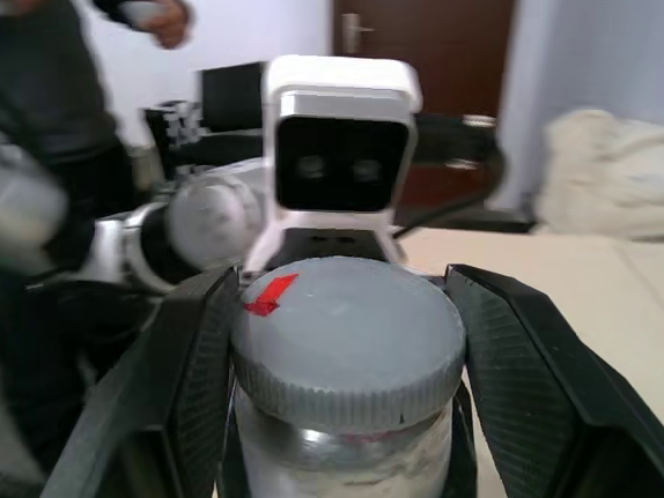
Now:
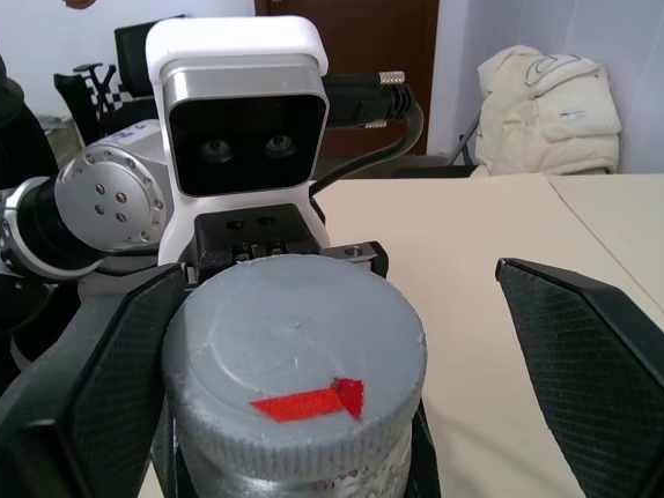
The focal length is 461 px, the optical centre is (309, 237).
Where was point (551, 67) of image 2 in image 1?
[625, 131]
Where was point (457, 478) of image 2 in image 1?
out of view
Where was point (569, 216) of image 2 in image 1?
[638, 283]
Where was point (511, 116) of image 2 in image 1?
[580, 177]
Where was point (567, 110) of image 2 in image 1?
[640, 175]
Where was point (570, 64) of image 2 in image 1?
[646, 129]
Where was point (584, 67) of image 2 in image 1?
[661, 133]
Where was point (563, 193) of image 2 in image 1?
[633, 259]
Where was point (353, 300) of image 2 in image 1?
moved
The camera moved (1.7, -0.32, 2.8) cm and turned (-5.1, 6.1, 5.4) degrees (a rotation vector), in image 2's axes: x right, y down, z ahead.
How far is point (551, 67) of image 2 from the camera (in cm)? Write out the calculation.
Same point in image 1: (625, 131)
Lens distortion: small
Corrected for the turn = (625, 131) rotated by (5.1, -6.1, -5.4) degrees = (552, 69)
Disparity in y = 69 - 67 = 2 px, too small to triangulate
Depth ≈ 98.6 cm
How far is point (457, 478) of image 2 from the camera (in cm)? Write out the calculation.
Same point in image 1: out of view, so can't triangulate
Depth ≈ 27.6 cm
